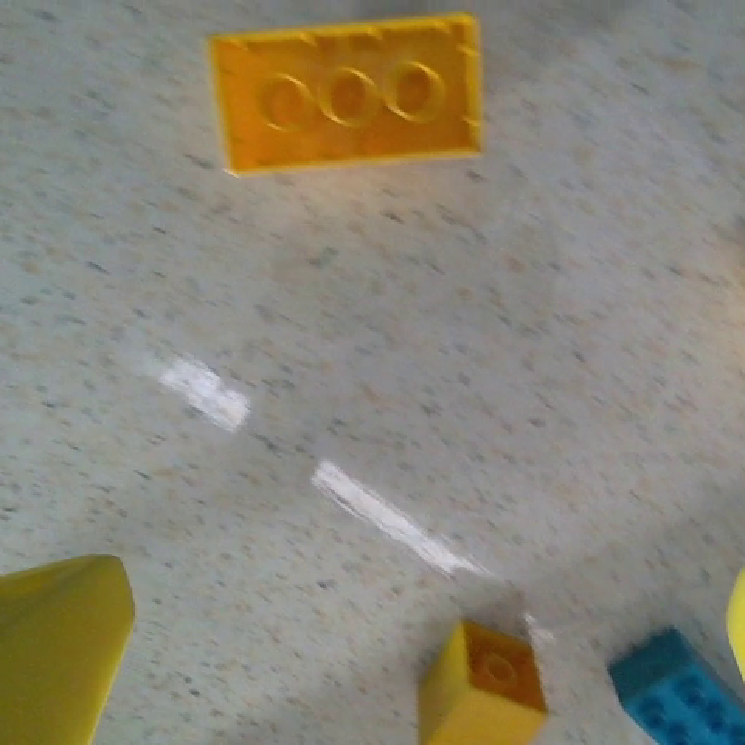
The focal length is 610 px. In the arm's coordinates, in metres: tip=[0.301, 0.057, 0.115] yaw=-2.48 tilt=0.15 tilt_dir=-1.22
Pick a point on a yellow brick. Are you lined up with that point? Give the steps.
Yellow brick: pixel (478, 691)
Going straight down, the gripper lands at: (414, 371)
Gap right in the picture: about 0.020 m
Gap up in the picture: about -0.102 m
Picture right, in the arm's axes = (cos(yaw), sin(yaw)) = (cos(-2.48), sin(-2.48)) = (-0.789, -0.614)
Picture up, in the arm's axes = (-sin(yaw), cos(yaw)) = (0.614, -0.789)
Move = gap right * picture right + gap up * picture up = 0.020 * (-0.789, -0.614) + (-0.102) * (0.614, -0.789) = (-0.078, 0.068) m
Target = tip + move = (0.301, 0.057) + (-0.078, 0.068) = (0.223, 0.125) m
Distance to move = sqrt((-0.078)^2 + 0.068^2) = 0.103 m
Lined up (within 0.02 m)? 0.103 >= 0.02, so no
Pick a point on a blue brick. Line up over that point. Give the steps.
Blue brick: pixel (669, 689)
Going straight down, the gripper lands at: (414, 371)
Gap right in the picture: about 0.090 m
Gap up in the picture: about -0.116 m
Picture right, in the arm's axes = (cos(yaw), sin(yaw)) = (cos(-2.48), sin(-2.48)) = (-0.789, -0.614)
Picture up, in the arm's axes = (-sin(yaw), cos(yaw)) = (0.614, -0.789)
Move = gap right * picture right + gap up * picture up = 0.090 * (-0.789, -0.614) + (-0.116) * (0.614, -0.789) = (-0.142, 0.036) m
Target = tip + move = (0.301, 0.057) + (-0.142, 0.036) = (0.159, 0.093) m
Distance to move = sqrt((-0.142)^2 + 0.036^2) = 0.146 m
Lined up before moving (within 0.02 m)? 0.146 >= 0.02, so no
